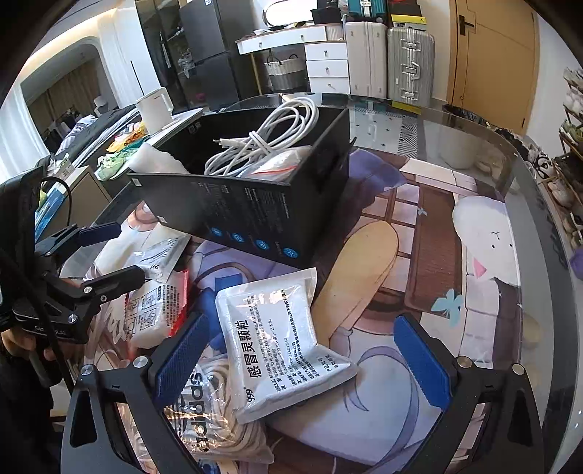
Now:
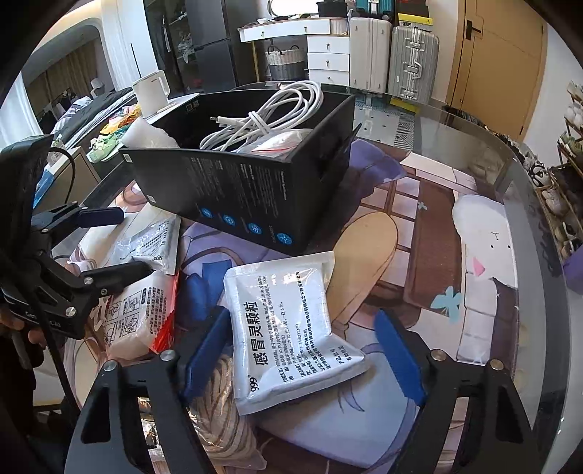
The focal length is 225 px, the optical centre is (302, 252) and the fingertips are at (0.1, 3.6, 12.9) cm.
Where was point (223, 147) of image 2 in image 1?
[227, 168]
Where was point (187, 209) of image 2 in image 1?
[197, 228]
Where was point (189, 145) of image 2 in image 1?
[195, 165]
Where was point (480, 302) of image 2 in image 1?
[482, 302]
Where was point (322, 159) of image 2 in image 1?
[320, 176]
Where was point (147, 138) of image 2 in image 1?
[153, 163]
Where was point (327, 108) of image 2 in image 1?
[322, 124]
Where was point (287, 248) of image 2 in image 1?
[293, 261]
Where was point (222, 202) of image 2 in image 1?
[230, 222]
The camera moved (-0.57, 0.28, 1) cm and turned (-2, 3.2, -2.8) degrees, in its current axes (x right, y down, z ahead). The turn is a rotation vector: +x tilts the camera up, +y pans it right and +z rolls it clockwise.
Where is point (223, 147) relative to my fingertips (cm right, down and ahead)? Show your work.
In image 1: (227, 168)
Lens distortion: too large to triangulate
Estimated depth ~ 15.8 cm
Right of the camera ~ -6.4 cm
Down from the camera ~ -8.5 cm
Offset = (right, down, depth) - fingertips = (-6.4, -8.5, 15.8) - (0.1, 3.6, 12.9) = (-6.5, -12.1, 2.9) cm
Between the fingers? no
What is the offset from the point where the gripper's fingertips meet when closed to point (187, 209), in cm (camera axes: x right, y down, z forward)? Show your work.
In image 1: (197, 228)
Lens distortion: too large to triangulate
Estimated depth ~ 16.1 cm
Right of the camera ~ -9.2 cm
Down from the camera ~ -3.5 cm
Offset = (right, down, depth) - fingertips = (-9.2, -3.5, 16.1) - (0.1, 3.6, 12.9) = (-9.3, -7.1, 3.2) cm
Between the fingers? no
